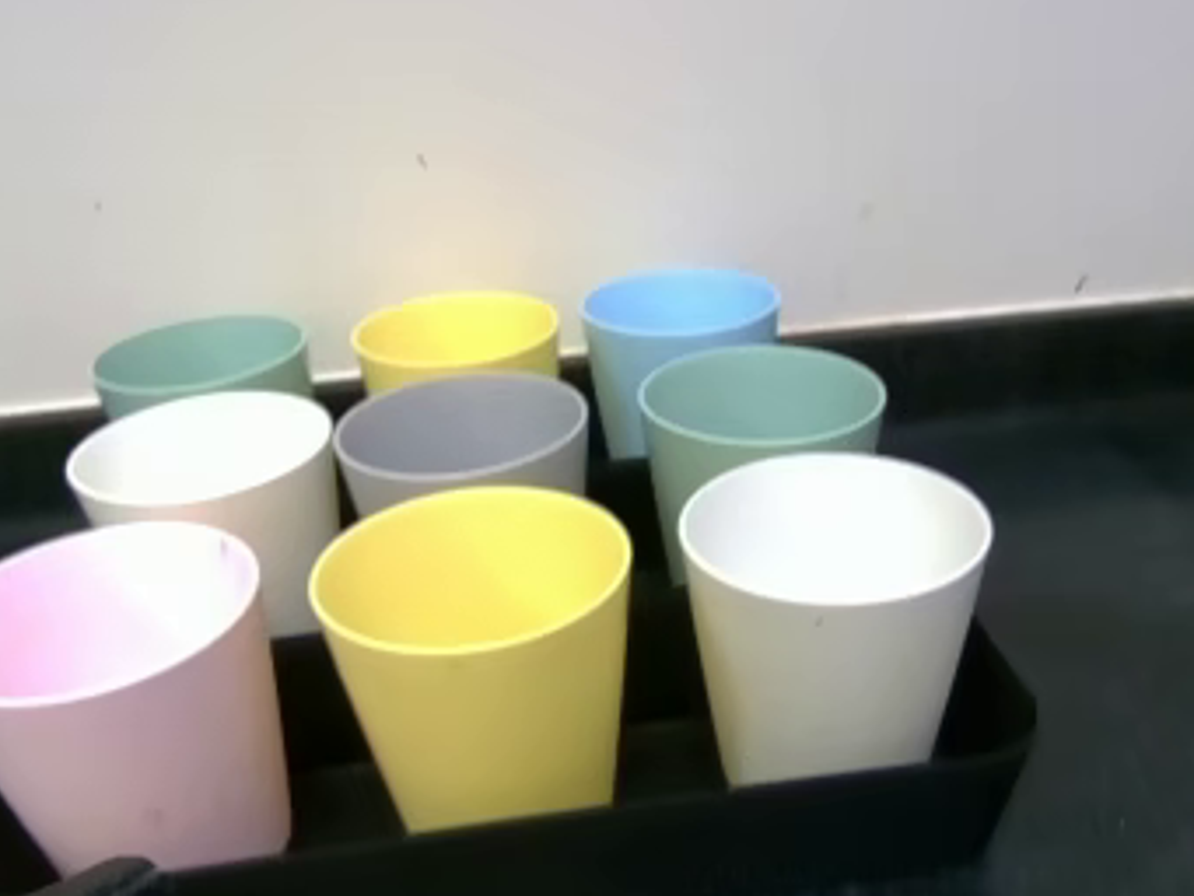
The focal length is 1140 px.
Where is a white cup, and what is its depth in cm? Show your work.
Position in the image: (835, 540)
Endpoints: (826, 458), (868, 766)
Apparent size = √((868 - 826)² + (766 - 458)²) = 311 px
Real size ≈ 8.1 cm
Distance = focal length × real size / apparent size = 1140 × 8.1 / 311 = 29.7 cm
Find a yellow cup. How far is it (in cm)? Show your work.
Position in the image: (467, 586)
Endpoints: (457, 490), (507, 818)
Apparent size = √((507 - 457)² + (818 - 490)²) = 332 px
Real size ≈ 8.3 cm
Distance = focal length × real size / apparent size = 1140 × 8.3 / 332 = 28.5 cm
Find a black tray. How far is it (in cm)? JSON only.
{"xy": [376, 890], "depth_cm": 26.5}
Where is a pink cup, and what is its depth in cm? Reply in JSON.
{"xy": [96, 649], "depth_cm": 28.5}
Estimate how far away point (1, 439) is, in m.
0.462
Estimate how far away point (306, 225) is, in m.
0.428
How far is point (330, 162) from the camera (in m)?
0.417
